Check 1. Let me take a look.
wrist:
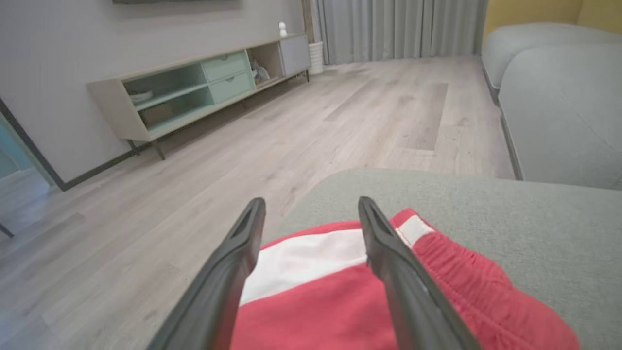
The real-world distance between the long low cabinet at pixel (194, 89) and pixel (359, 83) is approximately 5 feet.
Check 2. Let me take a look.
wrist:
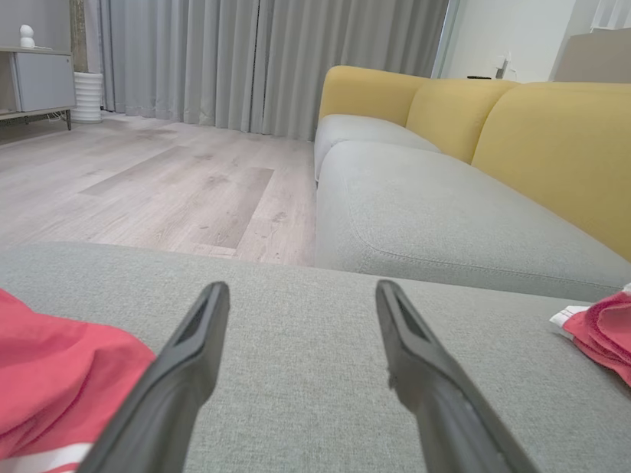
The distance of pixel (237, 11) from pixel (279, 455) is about 12 feet.
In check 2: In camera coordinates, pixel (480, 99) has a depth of 5 feet.
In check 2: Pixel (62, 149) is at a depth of 7 feet.
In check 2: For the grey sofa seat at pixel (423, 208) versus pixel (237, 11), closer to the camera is the grey sofa seat at pixel (423, 208).
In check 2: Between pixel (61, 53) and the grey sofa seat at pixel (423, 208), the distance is 9 feet.
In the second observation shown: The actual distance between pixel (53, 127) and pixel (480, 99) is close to 9 feet.
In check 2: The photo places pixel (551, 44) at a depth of 6 feet.
